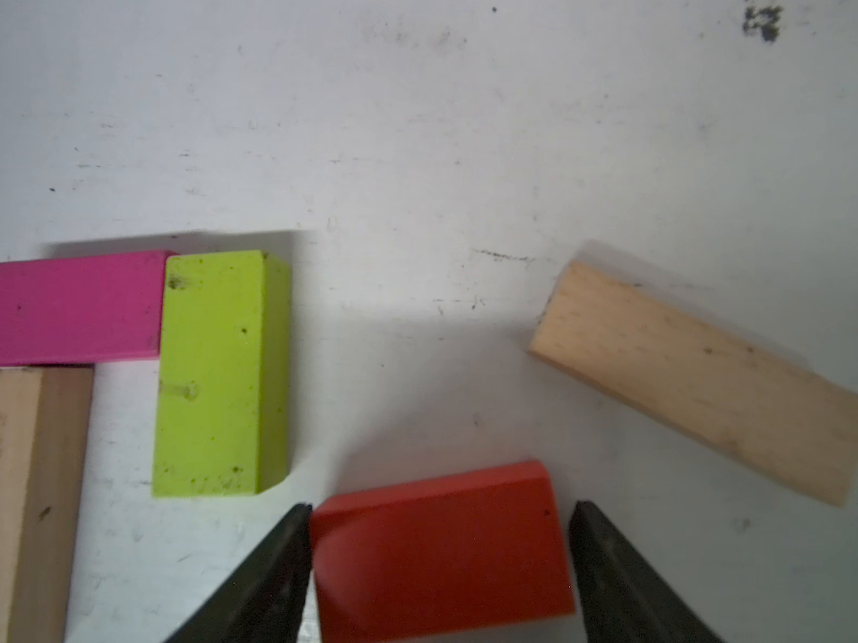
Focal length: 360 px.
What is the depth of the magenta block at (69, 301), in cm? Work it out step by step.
True size ≈ 2.9 cm
Opposite edges: (66, 258), (74, 364)
Apparent size = √((74 - 66)² + (364 - 258)²) = 106 px
Distance from the camera = focal length × true size / apparent size = 360 × 2.9 / 106 = 9.8 cm
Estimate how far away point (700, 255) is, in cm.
10.5
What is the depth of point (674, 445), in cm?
9.9
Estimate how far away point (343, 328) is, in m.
0.11
